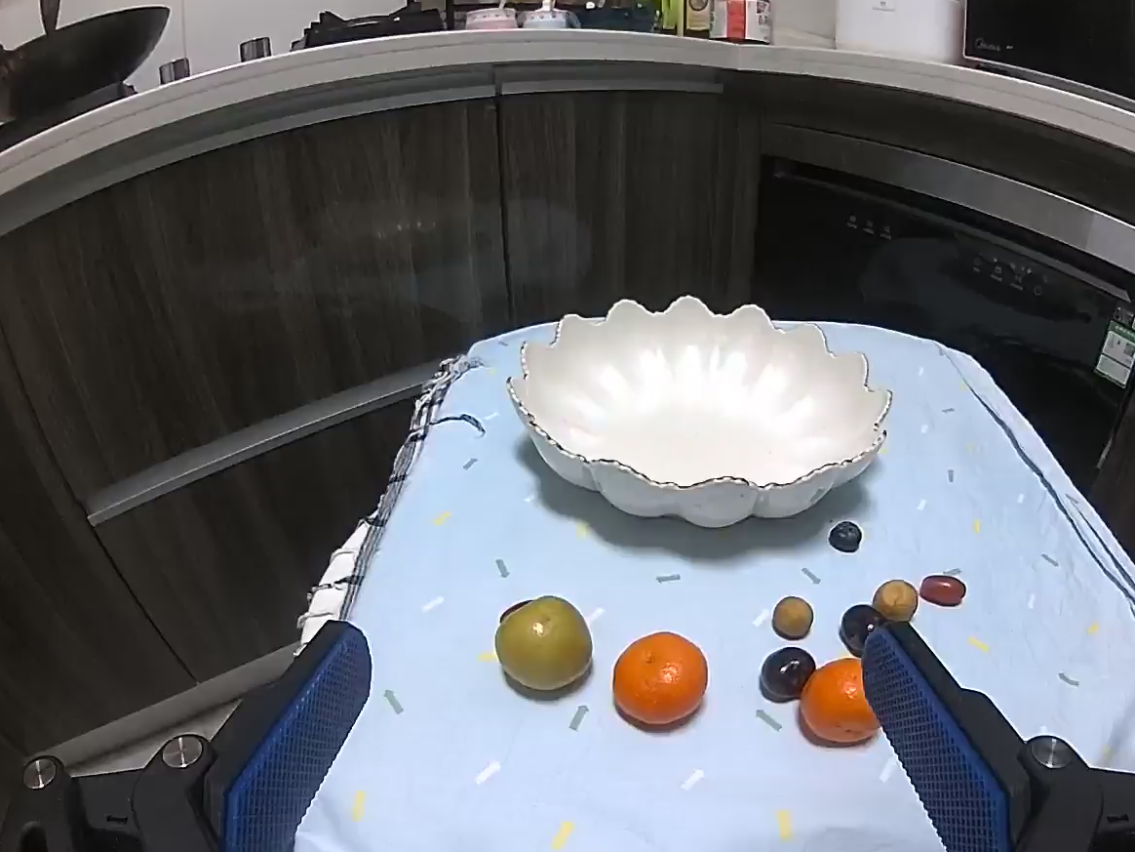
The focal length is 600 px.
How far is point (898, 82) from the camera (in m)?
0.546
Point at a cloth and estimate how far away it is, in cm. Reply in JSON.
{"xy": [644, 844], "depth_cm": 22.4}
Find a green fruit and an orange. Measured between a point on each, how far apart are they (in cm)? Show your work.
Green fruit: pixel (543, 643), depth ≈ 27.6 cm
Orange: pixel (659, 677), depth ≈ 26.6 cm
Difference in the image plane ≈ 5.7 cm
Depth difference = 27.6 - 26.6 = 1.0 cm
Distance = √(difference in the image plane² + depth difference²) = √(5.7² + 1.0²) = 5.8 cm
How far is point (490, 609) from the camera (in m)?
0.341
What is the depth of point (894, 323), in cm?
73.8
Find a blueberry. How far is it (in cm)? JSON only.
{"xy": [844, 538], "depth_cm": 37.6}
